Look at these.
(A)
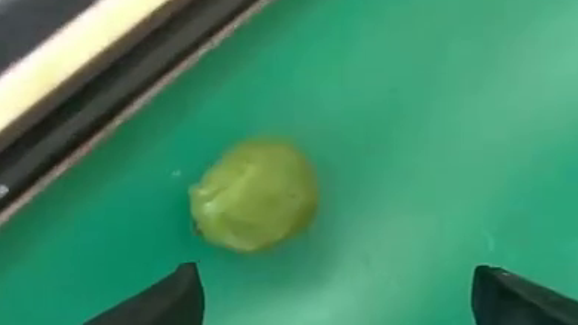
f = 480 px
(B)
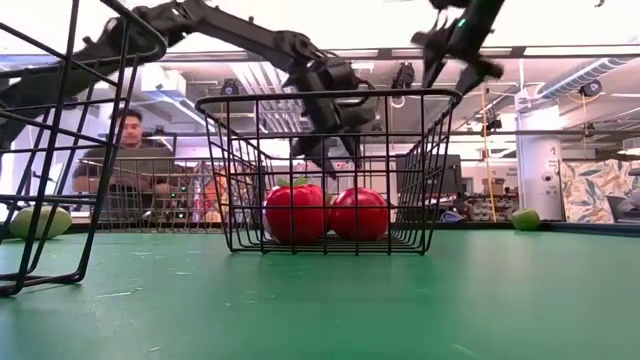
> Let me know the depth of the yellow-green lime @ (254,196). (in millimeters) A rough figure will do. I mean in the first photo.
Around 178 mm.
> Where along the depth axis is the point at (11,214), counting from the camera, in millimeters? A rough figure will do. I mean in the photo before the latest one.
Around 199 mm.
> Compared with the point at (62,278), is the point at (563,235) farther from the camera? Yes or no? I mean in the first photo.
Yes.
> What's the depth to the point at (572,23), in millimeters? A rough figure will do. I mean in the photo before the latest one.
Around 270 mm.
